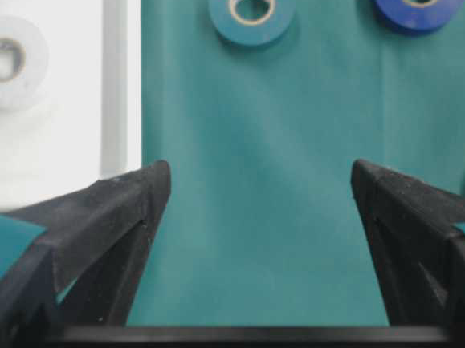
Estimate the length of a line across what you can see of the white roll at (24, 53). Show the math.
Real size ~ 7.2 cm
Edge pixels: (24, 20), (24, 108)
Size in pixels = 108 - 20 = 88 px
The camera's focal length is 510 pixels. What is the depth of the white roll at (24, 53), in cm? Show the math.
Distance = focal length * real size / size in pixels = 510 * 7.2 / 88 = 41.7 cm
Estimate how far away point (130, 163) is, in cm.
38.8
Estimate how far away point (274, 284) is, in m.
0.406
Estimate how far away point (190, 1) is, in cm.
44.1
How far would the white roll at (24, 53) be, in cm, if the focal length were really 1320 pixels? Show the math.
Distance = focal length * real size / size in pixels = 1320 * 7.2 / 88 = 108.0 cm
